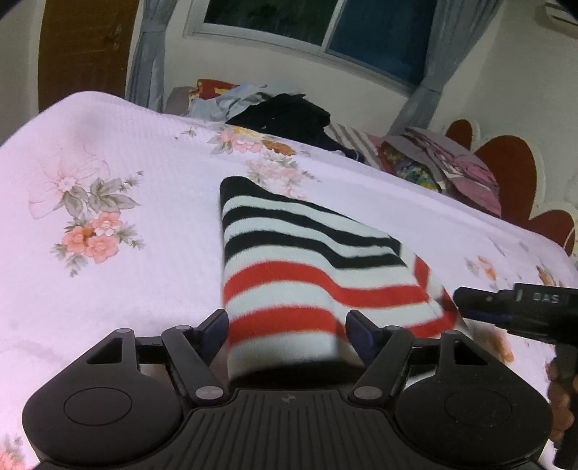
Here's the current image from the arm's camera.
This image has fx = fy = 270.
If I'm looking through this camera, how far away is the bed @ 145,253? (Unit: millimeters) -> 201
If I'm looking through this camera, how far away is the striped sweater @ 311,268? (Unit: millimeters) -> 190
If I'm looking through this camera, how far away is point 175,57? (Unit: millimeters) -> 1216
If I'm looking through this camera, how far away is point 152,310? (Unit: millimeters) -> 173
If I'm looking through this camera, how far away is point 374,146? (Unit: millimeters) -> 1538
If I'm looking through this camera, how far away is point 397,377? (Unit: millimeters) -> 67
